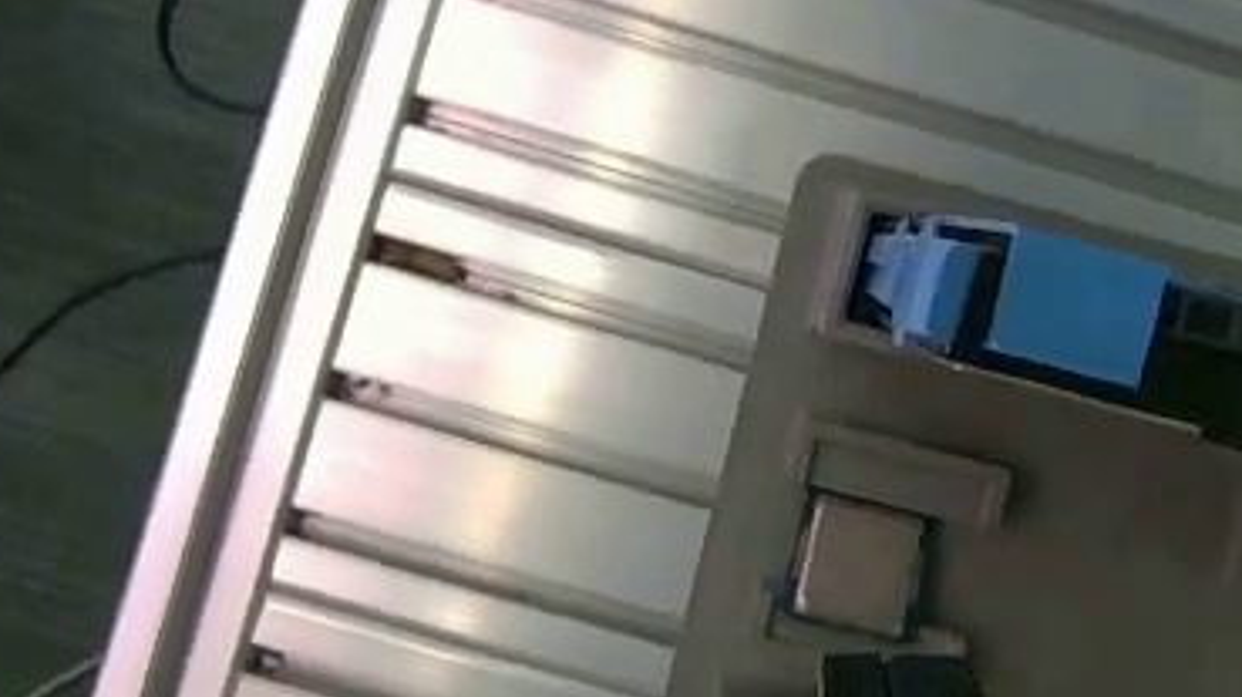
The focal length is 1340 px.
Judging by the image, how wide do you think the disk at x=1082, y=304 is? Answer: approximately 2.6 cm
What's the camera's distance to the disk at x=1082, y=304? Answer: approximately 21.9 cm
